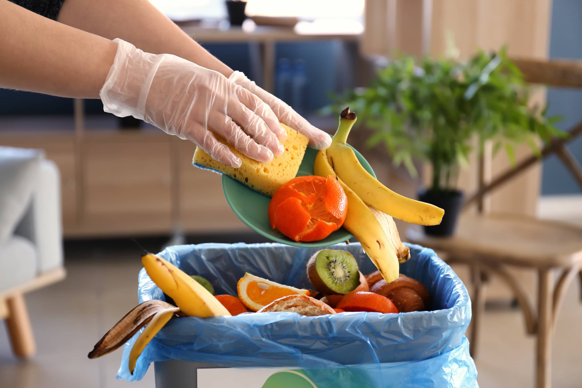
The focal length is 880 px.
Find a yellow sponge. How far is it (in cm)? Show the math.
Location: (258, 169)
Opposite edges: (194, 165), (303, 159)
Size in pixels = sqrt((303 - 194)^2 + (165 - 159)^2) = 109 px
Physical size ≈ 11.8 cm
Depth = focal length * physical size / size in pixels = 880 * 11.8 / 109 = 95.3 cm
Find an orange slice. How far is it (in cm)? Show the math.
Location: (263, 291)
Opposite edges: (237, 290), (308, 292)
Size in pixels = sqrt((308 - 237)^2 + (292 - 290)^2) = 71 px
Physical size ≈ 7.9 cm
Depth = focal length * physical size / size in pixels = 880 * 7.9 / 71 = 97.9 cm
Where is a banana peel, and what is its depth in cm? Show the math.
Location: (158, 309)
Opposite edges: (91, 358), (197, 281)
Size in pixels = sqrt((197 - 91)^2 + (358 - 281)^2) = 131 px
Physical size ≈ 12.5 cm
Depth = focal length * physical size / size in pixels = 880 * 12.5 / 131 = 84.0 cm
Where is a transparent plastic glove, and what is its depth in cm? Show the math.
Location: (190, 103)
Opposite edges: (110, 70), (283, 147)
Size in pixels = sqrt((283 - 110)^2 + (147 - 70)^2) = 189 px
Physical size ≈ 19.9 cm
Depth = focal length * physical size / size in pixels = 880 * 19.9 / 189 = 92.7 cm
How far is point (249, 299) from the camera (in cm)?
96.5
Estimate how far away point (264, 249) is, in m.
1.075
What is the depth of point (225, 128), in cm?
92.8
